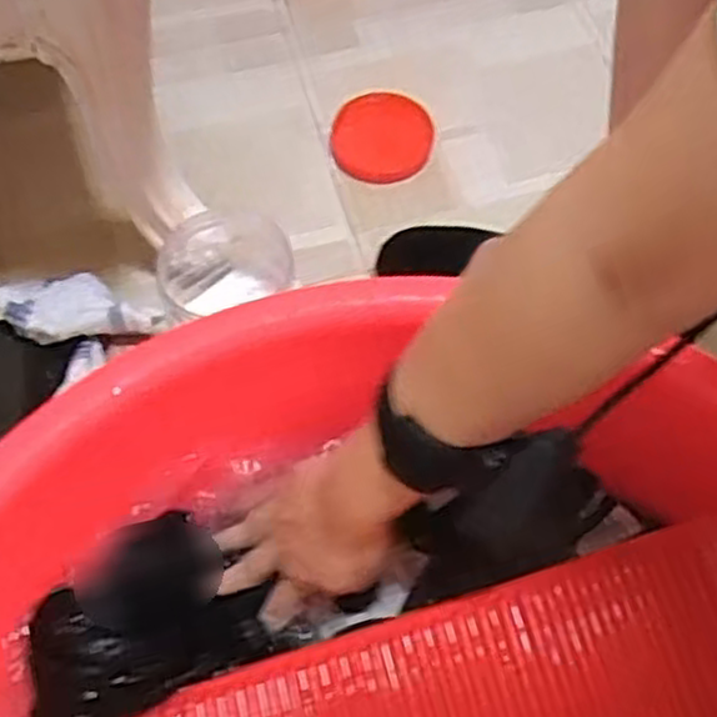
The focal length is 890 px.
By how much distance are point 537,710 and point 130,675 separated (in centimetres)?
23.0

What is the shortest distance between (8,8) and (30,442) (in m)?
0.250

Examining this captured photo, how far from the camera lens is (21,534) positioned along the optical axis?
1.664 feet

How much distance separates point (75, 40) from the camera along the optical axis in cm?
53.6

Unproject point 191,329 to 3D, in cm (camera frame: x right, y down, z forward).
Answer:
(-9.7, -1.8, 52.6)

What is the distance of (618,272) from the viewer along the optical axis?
1.113 ft

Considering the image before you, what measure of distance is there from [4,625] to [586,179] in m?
0.407

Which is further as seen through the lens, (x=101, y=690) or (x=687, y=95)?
(x=101, y=690)

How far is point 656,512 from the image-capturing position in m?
0.585

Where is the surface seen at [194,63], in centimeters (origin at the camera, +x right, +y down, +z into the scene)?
(-16.2, -29.4, 88.4)

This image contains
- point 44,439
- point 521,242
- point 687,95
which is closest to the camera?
point 687,95

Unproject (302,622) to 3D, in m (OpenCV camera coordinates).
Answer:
(-0.035, 0.170, 0.583)

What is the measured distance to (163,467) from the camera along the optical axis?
0.566 metres

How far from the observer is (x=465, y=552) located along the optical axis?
597 millimetres

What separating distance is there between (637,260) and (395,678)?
30.7cm

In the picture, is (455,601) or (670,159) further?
(455,601)

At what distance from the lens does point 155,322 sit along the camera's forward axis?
72.2 centimetres

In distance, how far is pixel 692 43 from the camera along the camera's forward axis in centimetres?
30.4

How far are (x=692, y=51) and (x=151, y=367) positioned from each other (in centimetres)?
33.9

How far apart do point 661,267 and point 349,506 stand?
220 mm

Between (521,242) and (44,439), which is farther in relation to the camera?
(44,439)

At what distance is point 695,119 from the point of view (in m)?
0.312

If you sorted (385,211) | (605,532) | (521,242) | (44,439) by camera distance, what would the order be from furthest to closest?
1. (385,211)
2. (605,532)
3. (44,439)
4. (521,242)
